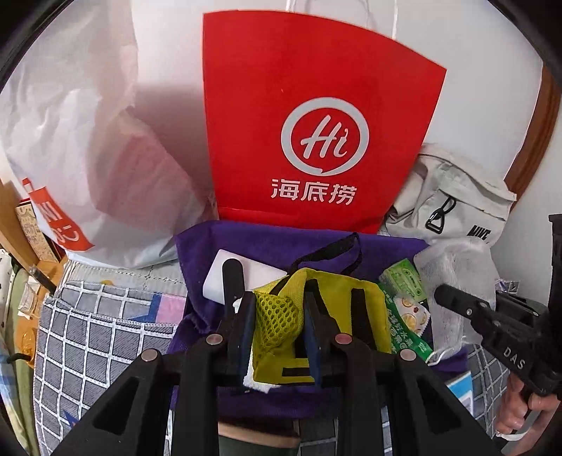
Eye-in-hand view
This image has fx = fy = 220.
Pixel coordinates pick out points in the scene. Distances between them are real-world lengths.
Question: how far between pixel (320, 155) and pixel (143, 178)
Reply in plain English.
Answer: The actual distance between pixel (320, 155) and pixel (143, 178) is close to 0.172 m.

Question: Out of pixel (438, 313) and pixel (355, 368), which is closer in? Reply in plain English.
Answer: Between pixel (355, 368) and pixel (438, 313), the nearer to the camera turns out to be pixel (355, 368).

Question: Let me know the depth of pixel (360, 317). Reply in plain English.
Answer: By my estimate, pixel (360, 317) is 0.137 m from the camera.

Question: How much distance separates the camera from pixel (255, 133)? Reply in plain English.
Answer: The camera sees pixel (255, 133) at a depth of 0.179 m.

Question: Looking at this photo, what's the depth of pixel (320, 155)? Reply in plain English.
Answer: The camera sees pixel (320, 155) at a depth of 0.197 m.

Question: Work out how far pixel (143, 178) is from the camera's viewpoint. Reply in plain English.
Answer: The depth at pixel (143, 178) is 0.166 m.

